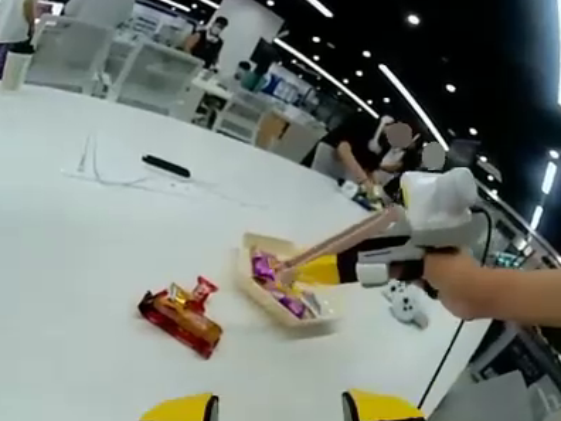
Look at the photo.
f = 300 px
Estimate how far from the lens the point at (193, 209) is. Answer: 55.4 centimetres
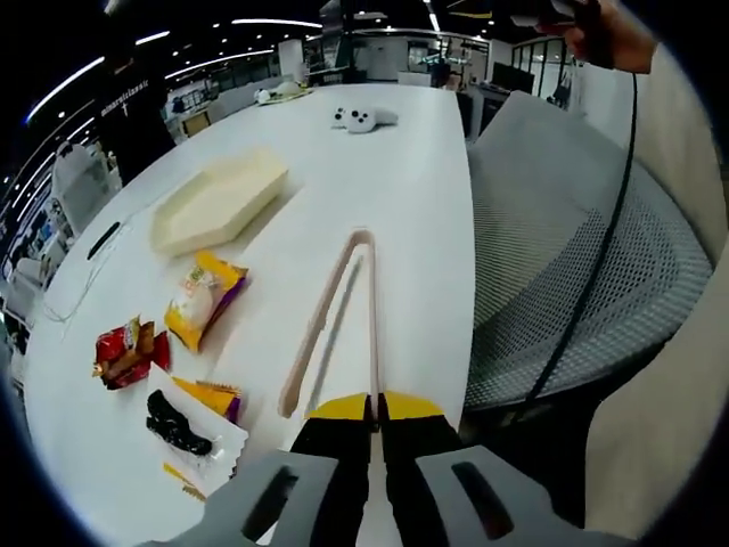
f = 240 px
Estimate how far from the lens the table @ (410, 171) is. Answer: 31.1 centimetres
